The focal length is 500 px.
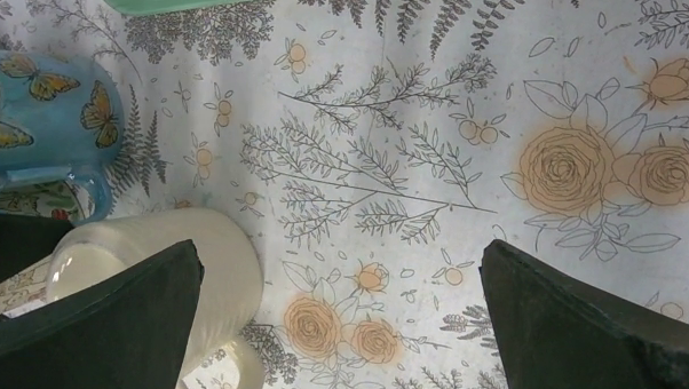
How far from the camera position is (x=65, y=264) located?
0.262m

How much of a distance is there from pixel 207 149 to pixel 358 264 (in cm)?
12.3

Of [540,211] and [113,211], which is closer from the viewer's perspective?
[540,211]

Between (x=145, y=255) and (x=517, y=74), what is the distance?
0.204 m

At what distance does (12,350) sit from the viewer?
6.9cm

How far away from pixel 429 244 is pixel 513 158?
0.205ft

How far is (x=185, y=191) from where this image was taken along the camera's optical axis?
0.332 m

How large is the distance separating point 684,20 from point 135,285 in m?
0.226

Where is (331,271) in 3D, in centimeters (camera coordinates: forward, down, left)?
(29.4, 4.6, 0.8)

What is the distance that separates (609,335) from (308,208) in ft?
0.737

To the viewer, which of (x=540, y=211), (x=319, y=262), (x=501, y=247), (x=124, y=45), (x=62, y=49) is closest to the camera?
(x=501, y=247)

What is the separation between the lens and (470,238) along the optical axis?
0.255m

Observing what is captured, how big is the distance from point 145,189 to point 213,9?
0.134 metres

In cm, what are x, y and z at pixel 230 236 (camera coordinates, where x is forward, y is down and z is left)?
(30.5, 2.6, 7.0)

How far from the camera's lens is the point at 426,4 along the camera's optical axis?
0.799ft

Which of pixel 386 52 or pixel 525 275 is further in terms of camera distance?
pixel 386 52

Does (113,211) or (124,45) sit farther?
(113,211)

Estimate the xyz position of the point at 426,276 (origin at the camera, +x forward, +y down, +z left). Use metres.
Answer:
(0.269, 0.044, -0.044)

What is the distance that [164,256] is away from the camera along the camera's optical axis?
12.5cm

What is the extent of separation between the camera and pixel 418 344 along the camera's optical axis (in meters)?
0.277

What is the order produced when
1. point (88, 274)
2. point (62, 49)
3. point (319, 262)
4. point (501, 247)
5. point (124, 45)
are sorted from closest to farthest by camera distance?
point (501, 247) < point (88, 274) < point (319, 262) < point (124, 45) < point (62, 49)

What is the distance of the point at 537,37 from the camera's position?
0.737ft

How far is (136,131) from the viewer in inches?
13.49
